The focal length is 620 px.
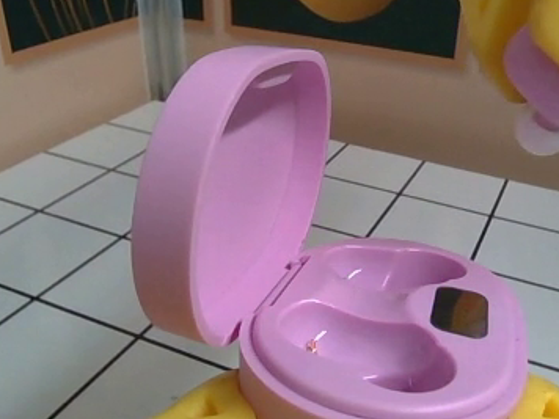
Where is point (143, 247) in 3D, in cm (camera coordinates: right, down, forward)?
(-1.5, 0.4, 7.5)

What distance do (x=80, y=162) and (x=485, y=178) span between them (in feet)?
1.50

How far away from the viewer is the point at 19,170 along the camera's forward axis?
707mm

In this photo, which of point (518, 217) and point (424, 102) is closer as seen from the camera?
point (518, 217)

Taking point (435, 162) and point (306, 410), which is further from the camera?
point (435, 162)

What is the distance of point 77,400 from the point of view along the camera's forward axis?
42.3cm

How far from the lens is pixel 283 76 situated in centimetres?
10.0

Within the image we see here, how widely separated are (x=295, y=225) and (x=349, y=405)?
5.3cm

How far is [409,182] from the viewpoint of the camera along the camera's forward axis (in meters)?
0.68

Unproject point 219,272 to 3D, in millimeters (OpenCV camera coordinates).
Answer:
(-9, 9, 96)

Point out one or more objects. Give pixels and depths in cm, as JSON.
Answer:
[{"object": "pink charging case", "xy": [382, 363], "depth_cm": 8.6}]

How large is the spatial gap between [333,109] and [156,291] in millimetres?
768

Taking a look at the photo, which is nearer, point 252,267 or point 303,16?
point 252,267

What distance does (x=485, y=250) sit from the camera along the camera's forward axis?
0.56 m

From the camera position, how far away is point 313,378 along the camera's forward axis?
0.245 ft

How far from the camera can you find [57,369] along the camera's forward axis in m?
0.45

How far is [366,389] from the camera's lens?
0.07 m

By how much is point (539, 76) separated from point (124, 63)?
0.81m
